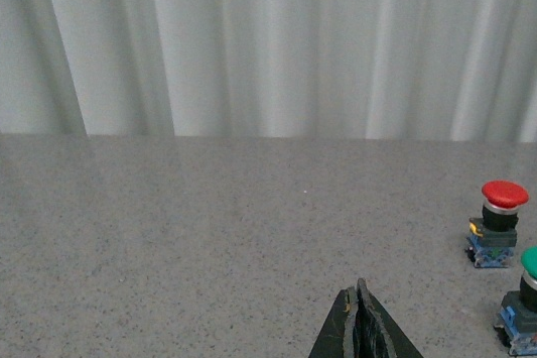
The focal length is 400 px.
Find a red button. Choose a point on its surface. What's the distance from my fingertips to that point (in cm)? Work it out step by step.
Where the fingertips would meet: pixel (351, 285), depth ≈ 10.2 cm
Red button: pixel (505, 194), depth ≈ 34.6 cm
Forward = object depth - fingertip depth = 34.6 - 10.2 = 24.4 cm
Right of the fingertips ≈ 15.8 cm
Down from the fingertips ≈ -3.4 cm
Straight-line distance = √(forward² + right² + down²) = √(24.4² + 15.8² + (-3.4)²) = 29.3 cm
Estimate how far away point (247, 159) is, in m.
0.60
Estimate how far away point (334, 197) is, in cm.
50.0
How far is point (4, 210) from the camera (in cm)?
46.9
